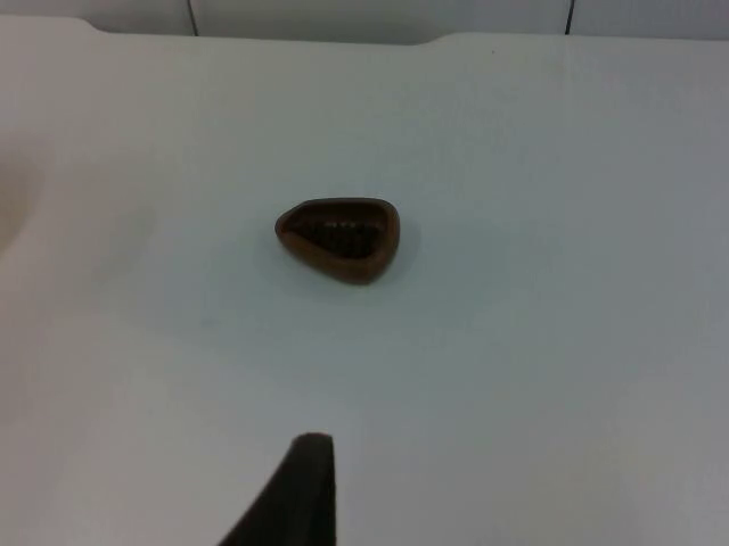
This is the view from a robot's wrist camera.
<question>The table at pixel x=546, y=374 — depth?</question>
<answer>Estimated at 45.3 centimetres.</answer>
<question>farther from camera: the spot at pixel x=166, y=236 or the spot at pixel x=46, y=461?</question>
<answer>The spot at pixel x=166, y=236 is further.</answer>
<question>i need the depth for the spot at pixel x=710, y=347</question>
<answer>It's roughly 46.1 centimetres from the lens.</answer>
<question>I'd like to know the distance between the spot at pixel x=199, y=31 and the table at pixel x=546, y=374.</question>
<answer>Looks like 55.0 centimetres.</answer>
<question>Is the spot at pixel x=199, y=31 further away from the camera than the spot at pixel x=37, y=149?</question>
<answer>Yes</answer>
<question>How much is the distance from the spot at pixel x=710, y=347 to the spot at pixel x=37, y=149?</question>
<answer>Estimated: 57.2 centimetres.</answer>
<question>How far is the spot at pixel x=526, y=266 from where the picture was taken?</question>
<answer>I'd estimate 51.5 centimetres.</answer>
